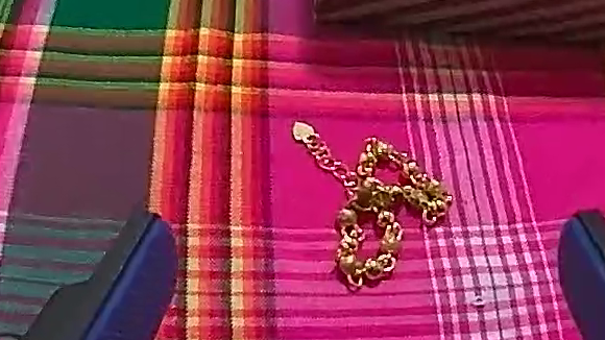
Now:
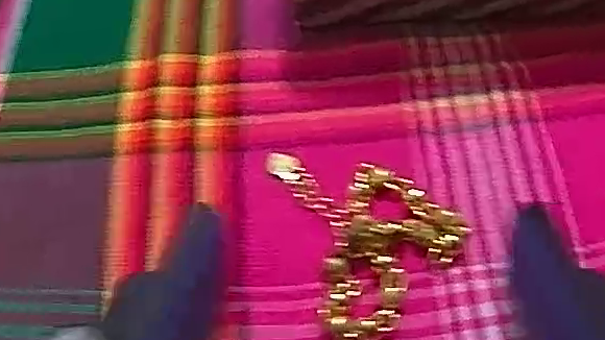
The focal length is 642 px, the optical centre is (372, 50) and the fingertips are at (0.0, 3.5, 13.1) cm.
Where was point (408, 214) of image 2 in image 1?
[406, 181]
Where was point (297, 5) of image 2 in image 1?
[317, 2]
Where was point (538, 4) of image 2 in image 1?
[513, 28]
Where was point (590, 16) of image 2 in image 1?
[552, 42]
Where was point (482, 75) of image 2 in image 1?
[464, 78]
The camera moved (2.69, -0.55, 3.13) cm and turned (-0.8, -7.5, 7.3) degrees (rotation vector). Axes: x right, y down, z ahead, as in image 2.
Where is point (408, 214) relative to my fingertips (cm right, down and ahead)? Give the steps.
Match in image 1: (406, 181)
Lens distortion: small
Corrected for the turn = (406, 181) rotated by (0.8, 7.5, -7.3) degrees = (507, 163)
Parallax in x = 507 - 408 = 99 px
Pixels from centre = 507 - 372 = 135 px
Depth = (focal length × move right - pixels from centre × move ahead) / parallax = (642 × 2.69 - 135 × 3.13) / 99 = (1726.98 - 422.55) / 99 = 1304.43 / 99 = 13.2 cm
Right of the camera = (x - centre x) × depth / focal length = (408 - 372) × 13.2 / 642 = 0.7 cm
Down from the camera = (y - centre y) × depth / focal length = (214 - 50) × 13.2 / 642 = 3.4 cm
From the fingertips = (right, down, depth) - fingertips = (0.7, 3.4, 13.2) - (0.0, 3.5, 13.1) = (0.7, -0.1, 0.1) cm
Between the fingers? yes
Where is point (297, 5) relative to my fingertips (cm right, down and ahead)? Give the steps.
Match in image 1: (317, 2)
Lens distortion: small
Corrected for the turn = (317, 2) rotated by (0.8, 7.5, -7.3) degrees = (395, -5)
Parallax in x = 395 - 297 = 98 px
Pixels from centre = 395 - 372 = 23 px
Depth = (focal length × move right - pixels from centre × move ahead) / parallax = (642 × 2.69 - 23 × 3.13) / 98 = (1726.98 - 71.99) / 98 = 1654.99 / 98 = 16.9 cm
Right of the camera = (x - centre x) × depth / focal length = (297 - 372) × 16.9 / 642 = -2.0 cm
Down from the camera = (y - centre y) × depth / focal length = (5 - 50) × 16.9 / 642 = -1.2 cm
From the fingertips = (right, down, depth) - fingertips = (-2.0, -1.2, 16.9) - (0.0, 3.5, 13.1) = (-2.0, -4.7, 3.8) cm
Between the fingers? no
